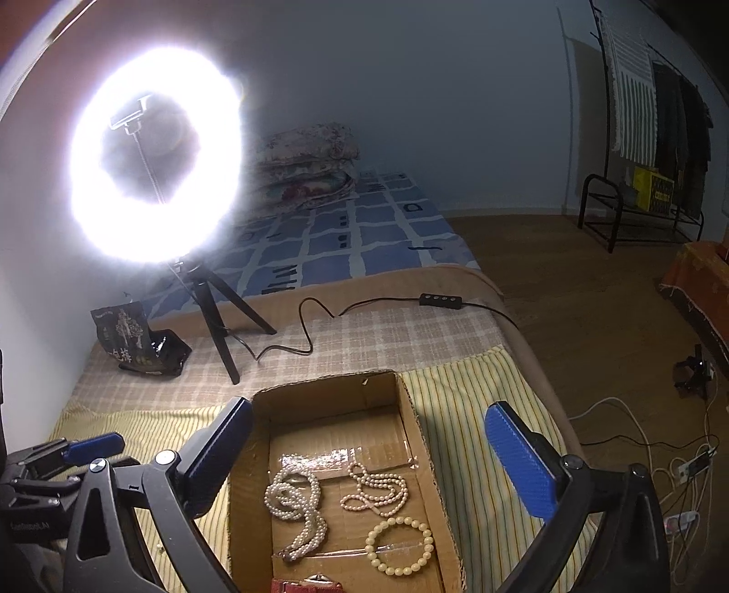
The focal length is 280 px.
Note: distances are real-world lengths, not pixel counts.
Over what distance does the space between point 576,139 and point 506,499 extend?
2.060 m

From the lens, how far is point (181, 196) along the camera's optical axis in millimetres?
257

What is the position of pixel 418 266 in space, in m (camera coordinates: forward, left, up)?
(0.572, -0.108, 0.107)

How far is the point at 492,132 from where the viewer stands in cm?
123.8

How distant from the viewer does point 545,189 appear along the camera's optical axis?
4.704 ft

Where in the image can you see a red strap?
(305,586)

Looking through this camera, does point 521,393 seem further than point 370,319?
No

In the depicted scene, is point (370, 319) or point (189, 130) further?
point (370, 319)

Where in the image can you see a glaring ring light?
(155, 160)

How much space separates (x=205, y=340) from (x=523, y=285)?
1102 mm

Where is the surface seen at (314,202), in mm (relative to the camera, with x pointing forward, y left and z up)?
(1020, 203, 447)

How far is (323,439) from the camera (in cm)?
28.8

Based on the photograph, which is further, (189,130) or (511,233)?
(511,233)

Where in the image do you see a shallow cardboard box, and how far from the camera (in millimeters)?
[328,392], 291 millimeters

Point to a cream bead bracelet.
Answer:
(400, 545)

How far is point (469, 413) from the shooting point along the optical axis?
286mm

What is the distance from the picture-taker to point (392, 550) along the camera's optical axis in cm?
18.7

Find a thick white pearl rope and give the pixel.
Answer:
(296,511)

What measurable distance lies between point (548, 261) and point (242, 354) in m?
1.301

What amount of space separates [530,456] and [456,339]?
322 millimetres

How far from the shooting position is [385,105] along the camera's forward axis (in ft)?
3.784

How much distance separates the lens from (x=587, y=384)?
0.613 m

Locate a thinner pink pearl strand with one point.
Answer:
[378, 493]
